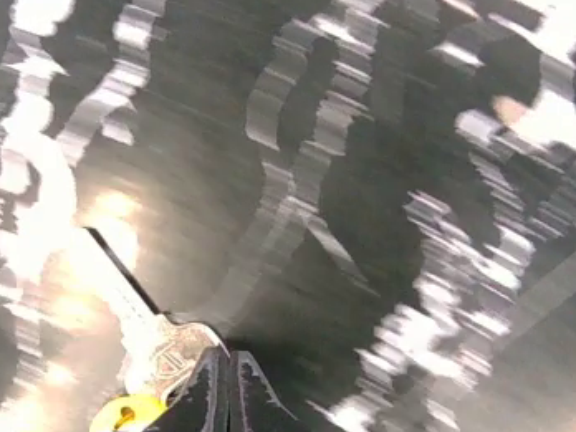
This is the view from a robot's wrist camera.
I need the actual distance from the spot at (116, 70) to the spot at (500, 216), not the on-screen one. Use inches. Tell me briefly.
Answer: Somewhere around 3.7 inches.
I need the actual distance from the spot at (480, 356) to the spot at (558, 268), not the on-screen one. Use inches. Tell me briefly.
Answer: Somewhere around 1.0 inches.
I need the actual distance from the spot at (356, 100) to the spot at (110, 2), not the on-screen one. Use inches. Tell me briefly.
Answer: Somewhere around 2.4 inches.
